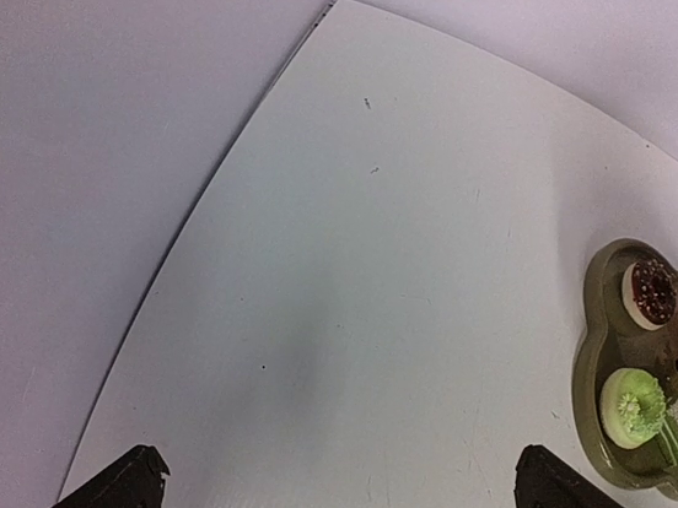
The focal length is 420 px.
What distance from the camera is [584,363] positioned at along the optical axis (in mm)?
297

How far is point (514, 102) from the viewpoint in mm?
446

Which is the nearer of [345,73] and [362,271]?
[362,271]

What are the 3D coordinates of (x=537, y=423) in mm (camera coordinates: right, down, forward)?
(152, 130, 278)

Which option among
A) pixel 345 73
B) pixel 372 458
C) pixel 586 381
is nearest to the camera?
pixel 372 458

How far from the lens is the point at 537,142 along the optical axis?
1.378 feet

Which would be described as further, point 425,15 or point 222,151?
point 425,15

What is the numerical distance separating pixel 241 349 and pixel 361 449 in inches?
4.08

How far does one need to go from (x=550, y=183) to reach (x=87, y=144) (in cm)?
40.7

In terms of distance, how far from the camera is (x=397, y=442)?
25.8 cm

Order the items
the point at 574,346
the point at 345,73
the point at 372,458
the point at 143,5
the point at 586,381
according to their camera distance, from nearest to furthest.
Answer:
1. the point at 143,5
2. the point at 372,458
3. the point at 586,381
4. the point at 574,346
5. the point at 345,73

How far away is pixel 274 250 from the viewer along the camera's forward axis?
0.306 m

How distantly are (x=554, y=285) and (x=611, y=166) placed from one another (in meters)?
0.221

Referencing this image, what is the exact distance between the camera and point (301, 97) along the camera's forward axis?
38.3cm

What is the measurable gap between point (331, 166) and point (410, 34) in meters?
0.250

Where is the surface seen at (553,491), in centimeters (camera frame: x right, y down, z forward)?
(4.6, 5.1, 7.2)

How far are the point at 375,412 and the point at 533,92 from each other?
16.99 inches

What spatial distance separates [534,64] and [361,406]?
49.7 centimetres

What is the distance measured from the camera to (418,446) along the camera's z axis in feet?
0.850

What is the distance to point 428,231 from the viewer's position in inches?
13.29

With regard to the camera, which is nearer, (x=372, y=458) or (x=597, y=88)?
(x=372, y=458)

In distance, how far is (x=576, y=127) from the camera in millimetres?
454

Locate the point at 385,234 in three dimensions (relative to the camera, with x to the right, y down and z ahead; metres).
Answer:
(0.036, -0.015, 0.329)
